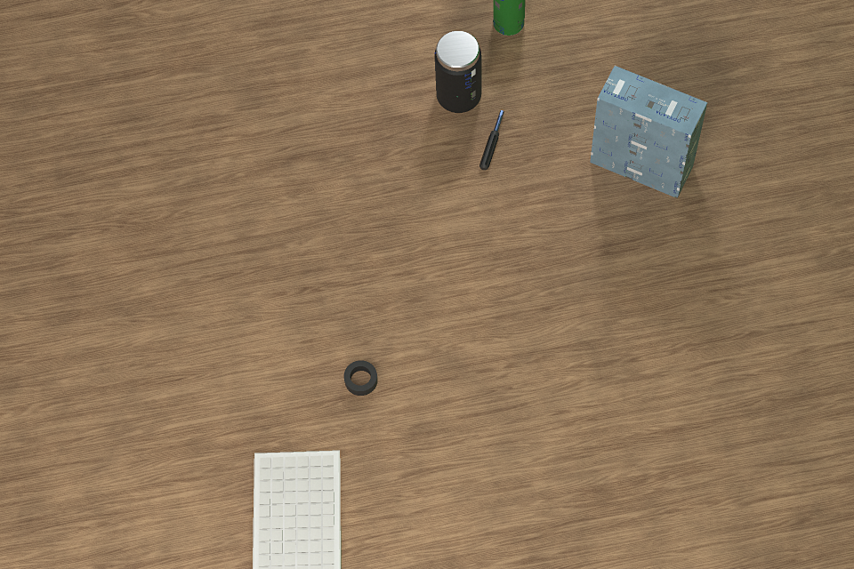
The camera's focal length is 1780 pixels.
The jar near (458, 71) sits 2.8 meters from the camera.
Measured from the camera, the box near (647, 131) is 2.7 meters away.
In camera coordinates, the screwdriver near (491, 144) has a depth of 2.9 meters.
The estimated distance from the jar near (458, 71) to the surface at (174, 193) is 0.5 meters.
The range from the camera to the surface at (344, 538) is 2.6 meters.
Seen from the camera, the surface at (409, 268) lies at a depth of 2.8 meters.
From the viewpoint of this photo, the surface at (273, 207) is 2.9 meters away.
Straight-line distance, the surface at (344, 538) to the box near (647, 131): 0.8 meters.
